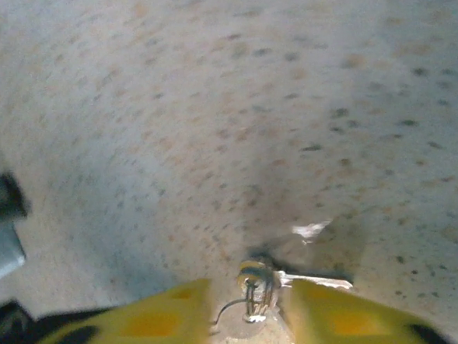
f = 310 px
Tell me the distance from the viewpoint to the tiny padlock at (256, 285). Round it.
11cm

